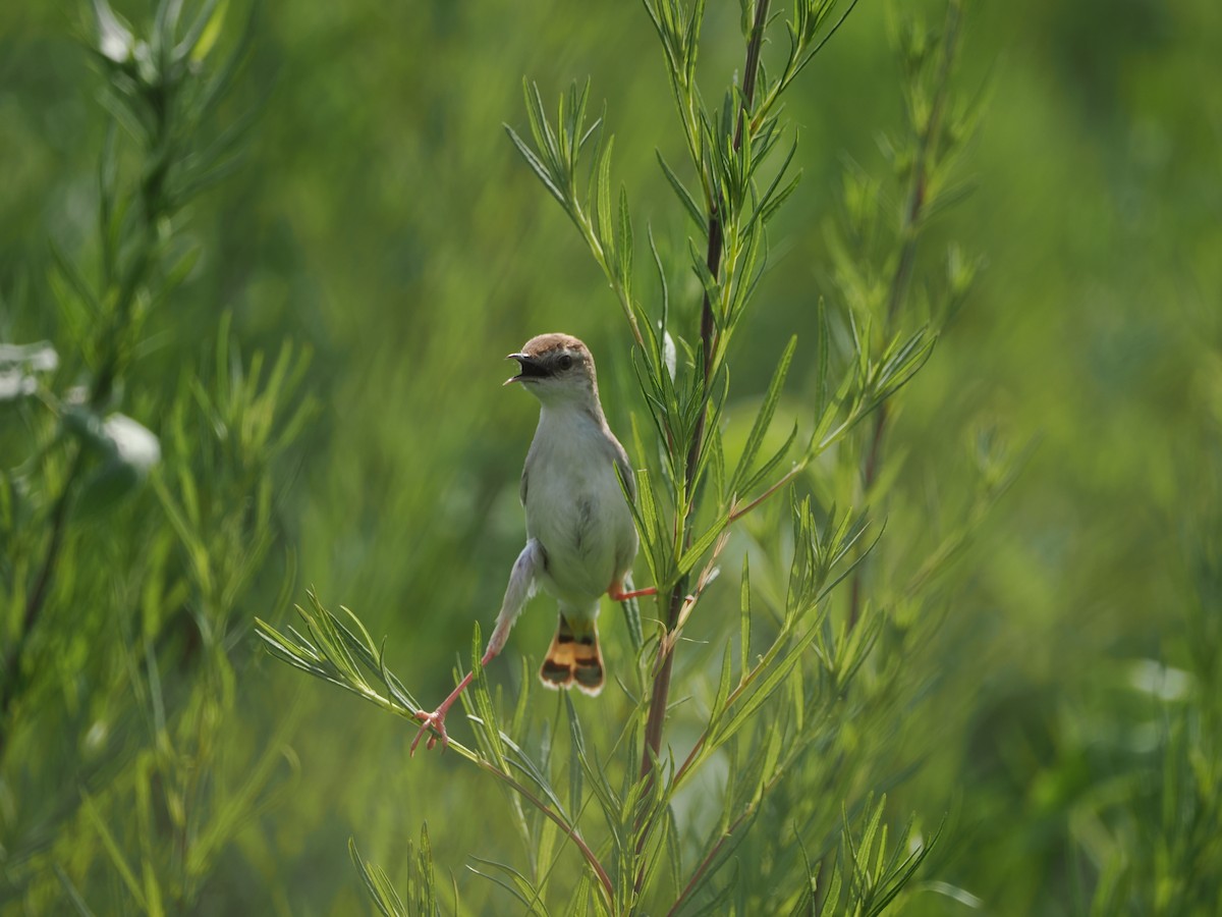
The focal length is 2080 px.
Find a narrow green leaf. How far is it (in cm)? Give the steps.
Position in the image: (764, 416)
Edges: (732, 495), (795, 335)
Size in pixels = √((795 - 732)² + (495 - 335)²) = 172 px
True size ≈ 4.3 cm
Depth = focal length × true size / size in pixels = 2080 × 4.3 / 172 = 52.0 cm
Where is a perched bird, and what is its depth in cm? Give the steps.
Position in the image: (566, 521)
Edges: (548, 686), (585, 344)
Size in pixels = √((585 - 548)² + (686 - 344)²) = 344 px
True size ≈ 9.3 cm
Depth = focal length × true size / size in pixels = 2080 × 9.3 / 344 = 56.2 cm
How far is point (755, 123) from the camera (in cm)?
52.5
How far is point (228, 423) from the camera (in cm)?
68.0
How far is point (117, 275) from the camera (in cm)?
71.3
